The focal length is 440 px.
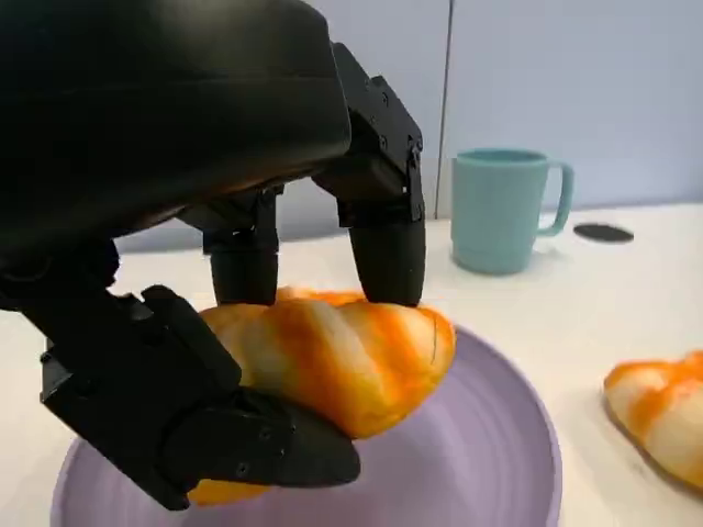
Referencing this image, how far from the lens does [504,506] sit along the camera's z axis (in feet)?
0.523

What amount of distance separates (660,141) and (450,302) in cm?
35.2

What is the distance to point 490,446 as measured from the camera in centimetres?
18.8

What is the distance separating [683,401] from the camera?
17.7 cm

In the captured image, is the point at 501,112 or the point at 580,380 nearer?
the point at 580,380

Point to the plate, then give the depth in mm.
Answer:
[483,451], 187 mm

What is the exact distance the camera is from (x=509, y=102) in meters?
0.435

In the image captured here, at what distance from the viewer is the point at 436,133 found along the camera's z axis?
44.1 cm

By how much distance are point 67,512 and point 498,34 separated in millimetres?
459

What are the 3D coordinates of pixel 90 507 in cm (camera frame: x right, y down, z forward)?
(-9.7, 8.9, 15.5)

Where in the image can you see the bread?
[330,357]

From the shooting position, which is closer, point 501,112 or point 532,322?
point 532,322

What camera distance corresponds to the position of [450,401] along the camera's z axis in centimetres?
21.6

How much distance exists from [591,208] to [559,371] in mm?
337

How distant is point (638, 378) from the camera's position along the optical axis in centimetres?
19.9

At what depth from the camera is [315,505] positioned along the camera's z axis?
170 mm

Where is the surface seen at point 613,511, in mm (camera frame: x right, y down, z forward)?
(101, 97, 168)

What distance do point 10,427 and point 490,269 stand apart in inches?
12.94

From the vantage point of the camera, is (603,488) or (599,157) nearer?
(603,488)
